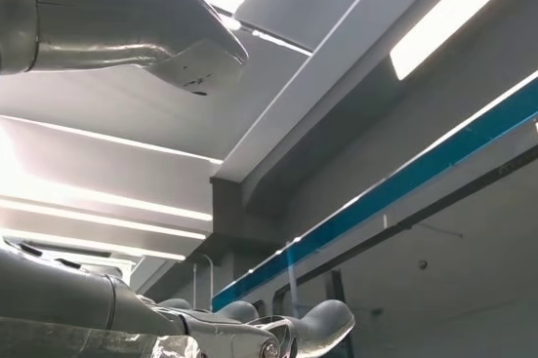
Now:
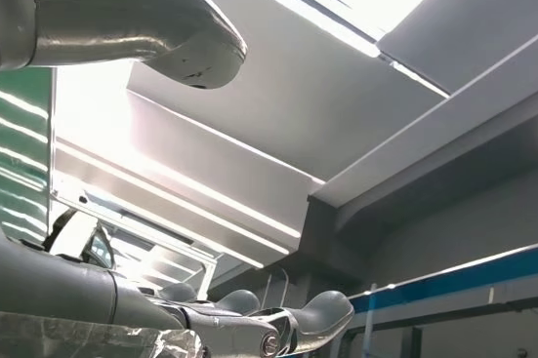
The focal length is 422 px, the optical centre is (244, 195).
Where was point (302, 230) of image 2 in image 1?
[212, 212]
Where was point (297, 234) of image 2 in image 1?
[209, 217]
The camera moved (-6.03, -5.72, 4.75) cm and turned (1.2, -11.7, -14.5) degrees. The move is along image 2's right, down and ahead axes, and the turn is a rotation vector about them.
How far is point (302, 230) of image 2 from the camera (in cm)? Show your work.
In image 1: (212, 212)
Lens distortion: small
Corrected for the turn = (212, 212) rotated by (-1.2, 11.7, 14.5) degrees = (293, 223)
Disparity in x = 293 - 302 = -9 px, too small to triangulate
Depth ≈ 376.1 cm
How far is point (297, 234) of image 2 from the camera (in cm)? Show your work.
In image 1: (209, 217)
Lens distortion: small
Corrected for the turn = (209, 217) rotated by (-1.2, 11.7, 14.5) degrees = (289, 227)
Disparity in x = 289 - 297 = -8 px, too small to triangulate
Depth ≈ 374.5 cm
